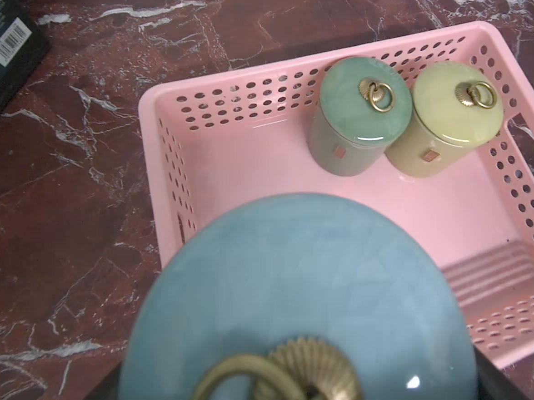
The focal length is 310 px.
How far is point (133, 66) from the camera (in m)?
0.34
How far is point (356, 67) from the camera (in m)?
0.26
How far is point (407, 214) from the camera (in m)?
0.32
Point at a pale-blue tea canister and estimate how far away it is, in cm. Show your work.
Pixel: (291, 280)
Edge pixels: (137, 316), (462, 316)
Size in pixels = 462 - 137 = 325 px
Real size ≈ 7.3 cm
Depth = focal length × real size / size in pixels = 310 × 7.3 / 325 = 7.0 cm
